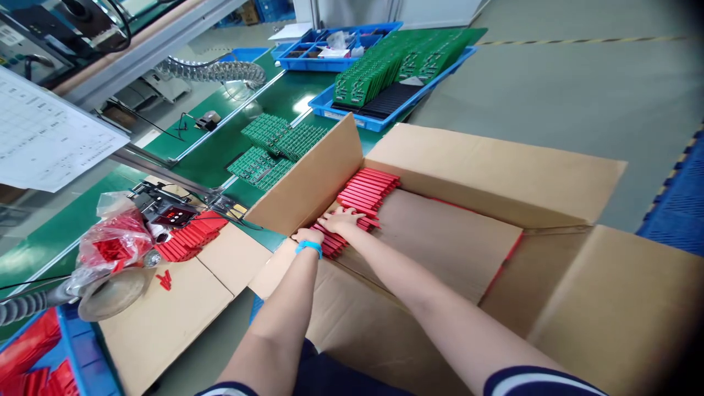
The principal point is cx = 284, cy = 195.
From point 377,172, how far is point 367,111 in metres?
0.386

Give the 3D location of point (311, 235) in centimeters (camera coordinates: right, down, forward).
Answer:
(6.6, 12.8, 41.2)

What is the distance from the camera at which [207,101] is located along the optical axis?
4.164 feet

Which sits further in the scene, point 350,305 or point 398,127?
point 398,127

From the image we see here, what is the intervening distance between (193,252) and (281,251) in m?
0.363

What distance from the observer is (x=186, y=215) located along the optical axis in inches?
26.37

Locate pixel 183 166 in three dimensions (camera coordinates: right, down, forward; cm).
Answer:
(-60.6, -22.3, 102.8)

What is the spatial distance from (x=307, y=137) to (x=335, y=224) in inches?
15.58

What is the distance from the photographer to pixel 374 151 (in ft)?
1.701

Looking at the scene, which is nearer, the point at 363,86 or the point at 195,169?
the point at 363,86

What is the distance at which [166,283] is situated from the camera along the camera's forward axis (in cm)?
61.3

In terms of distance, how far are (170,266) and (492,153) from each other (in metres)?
1.119

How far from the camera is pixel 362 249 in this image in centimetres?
35.0

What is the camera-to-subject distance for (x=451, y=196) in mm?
465

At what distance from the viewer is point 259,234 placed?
2.102 feet

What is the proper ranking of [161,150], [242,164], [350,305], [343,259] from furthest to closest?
[161,150] → [242,164] → [343,259] → [350,305]

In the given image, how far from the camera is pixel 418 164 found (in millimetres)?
476

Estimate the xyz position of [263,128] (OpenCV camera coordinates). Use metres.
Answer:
(-0.082, -0.344, 0.674)

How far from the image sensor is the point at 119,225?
675mm

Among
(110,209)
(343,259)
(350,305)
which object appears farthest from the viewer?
(110,209)

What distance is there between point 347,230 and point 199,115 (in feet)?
4.640

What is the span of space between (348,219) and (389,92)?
73.8cm

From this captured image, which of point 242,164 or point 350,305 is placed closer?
point 350,305
